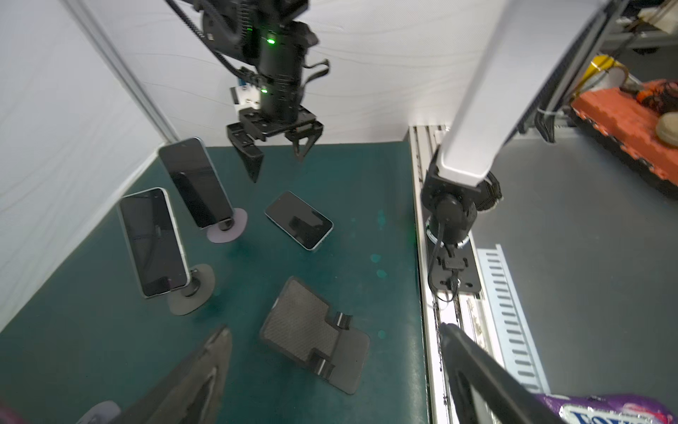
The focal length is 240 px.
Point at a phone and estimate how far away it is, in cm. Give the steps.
Pixel: (307, 225)
Edge pixels: (287, 233), (310, 206)
Apparent size = sqrt((310 - 287)^2 + (233 - 206)^2) = 35 px
Actual size ≈ 7.0 cm
Distance from the camera = focal length * actual size / apparent size = 240 * 7.0 / 35 = 48.0 cm
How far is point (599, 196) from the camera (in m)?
0.423
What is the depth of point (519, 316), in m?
0.328
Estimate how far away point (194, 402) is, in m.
0.074
